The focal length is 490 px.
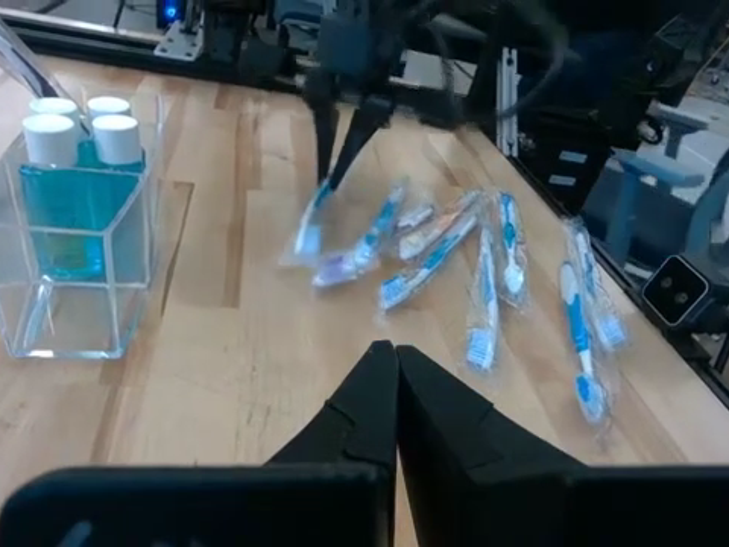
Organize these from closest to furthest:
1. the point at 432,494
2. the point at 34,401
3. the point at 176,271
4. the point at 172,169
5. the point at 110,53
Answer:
the point at 432,494 < the point at 34,401 < the point at 176,271 < the point at 172,169 < the point at 110,53

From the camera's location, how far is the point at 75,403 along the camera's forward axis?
0.686 feet

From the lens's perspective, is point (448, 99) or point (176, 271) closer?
point (176, 271)

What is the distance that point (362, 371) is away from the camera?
0.090 metres

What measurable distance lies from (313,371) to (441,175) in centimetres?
34.1

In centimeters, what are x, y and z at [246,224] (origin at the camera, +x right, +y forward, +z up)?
(-8.8, 36.6, 3.7)

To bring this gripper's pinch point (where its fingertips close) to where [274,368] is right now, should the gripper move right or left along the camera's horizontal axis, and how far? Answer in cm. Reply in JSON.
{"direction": "left", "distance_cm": 5.4}

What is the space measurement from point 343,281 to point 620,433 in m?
0.187

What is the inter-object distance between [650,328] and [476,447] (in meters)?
0.370

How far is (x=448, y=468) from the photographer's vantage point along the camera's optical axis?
0.066 meters

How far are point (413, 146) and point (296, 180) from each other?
20.8 cm

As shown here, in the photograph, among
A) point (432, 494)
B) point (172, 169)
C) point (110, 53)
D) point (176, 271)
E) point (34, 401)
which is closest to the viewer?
point (432, 494)

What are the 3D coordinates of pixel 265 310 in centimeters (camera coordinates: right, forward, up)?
(-5.9, 29.0, -2.2)

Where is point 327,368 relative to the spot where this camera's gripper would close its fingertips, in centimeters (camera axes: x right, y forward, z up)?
(-2.7, 15.4, -3.0)

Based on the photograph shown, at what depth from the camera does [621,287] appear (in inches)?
16.15

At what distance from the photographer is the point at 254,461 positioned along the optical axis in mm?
208

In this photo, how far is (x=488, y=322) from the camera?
331 mm

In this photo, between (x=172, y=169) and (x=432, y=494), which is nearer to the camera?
(x=432, y=494)

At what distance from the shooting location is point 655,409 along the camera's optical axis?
29.9 centimetres

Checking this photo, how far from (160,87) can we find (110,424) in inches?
18.90

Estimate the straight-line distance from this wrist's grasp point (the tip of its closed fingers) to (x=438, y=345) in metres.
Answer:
0.197

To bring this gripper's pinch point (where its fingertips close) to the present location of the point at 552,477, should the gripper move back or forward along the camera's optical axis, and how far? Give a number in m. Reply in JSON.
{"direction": "back", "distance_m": 0.069}

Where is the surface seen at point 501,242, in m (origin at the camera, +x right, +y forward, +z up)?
(0.120, 0.436, 0.027)

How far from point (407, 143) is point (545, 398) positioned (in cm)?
40.2

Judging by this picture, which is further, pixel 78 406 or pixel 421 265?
pixel 421 265

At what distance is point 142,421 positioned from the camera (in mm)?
210

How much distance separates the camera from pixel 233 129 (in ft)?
1.683
